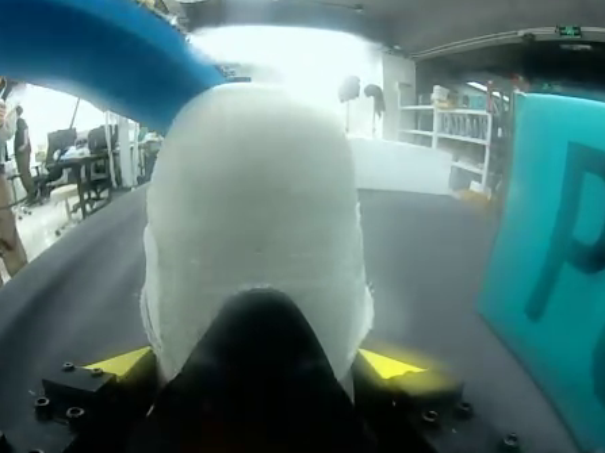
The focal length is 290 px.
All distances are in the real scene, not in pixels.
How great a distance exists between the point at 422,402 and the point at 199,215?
0.256 ft

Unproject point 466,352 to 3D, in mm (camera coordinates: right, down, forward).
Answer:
(103, 71, 140)

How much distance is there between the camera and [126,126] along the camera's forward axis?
5.999ft

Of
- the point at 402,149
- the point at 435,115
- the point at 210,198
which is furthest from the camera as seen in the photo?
the point at 435,115

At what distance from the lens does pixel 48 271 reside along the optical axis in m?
0.181

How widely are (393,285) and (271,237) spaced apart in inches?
6.65

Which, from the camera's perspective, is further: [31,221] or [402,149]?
[31,221]

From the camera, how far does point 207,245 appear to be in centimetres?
6.6

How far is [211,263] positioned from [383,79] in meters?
5.591

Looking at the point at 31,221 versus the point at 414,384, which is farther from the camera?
the point at 31,221

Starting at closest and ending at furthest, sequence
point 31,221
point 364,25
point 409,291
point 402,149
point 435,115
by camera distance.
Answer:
point 409,291 → point 402,149 → point 31,221 → point 435,115 → point 364,25

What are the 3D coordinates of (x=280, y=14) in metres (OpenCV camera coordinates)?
(-0.193, -3.627, 3.873)

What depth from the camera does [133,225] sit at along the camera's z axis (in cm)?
29.9

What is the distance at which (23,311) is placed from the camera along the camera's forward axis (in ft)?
0.409

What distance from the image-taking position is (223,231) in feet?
0.216

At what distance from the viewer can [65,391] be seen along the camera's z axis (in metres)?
0.046

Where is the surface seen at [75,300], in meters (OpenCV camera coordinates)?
(-0.160, 0.051, 0.151)

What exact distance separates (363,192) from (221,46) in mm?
4665

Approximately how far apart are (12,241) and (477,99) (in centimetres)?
493.2

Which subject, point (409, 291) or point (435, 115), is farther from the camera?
point (435, 115)

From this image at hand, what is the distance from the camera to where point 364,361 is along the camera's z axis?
0.310 feet

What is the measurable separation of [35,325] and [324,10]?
5.530 meters

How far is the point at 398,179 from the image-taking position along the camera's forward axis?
0.569 m
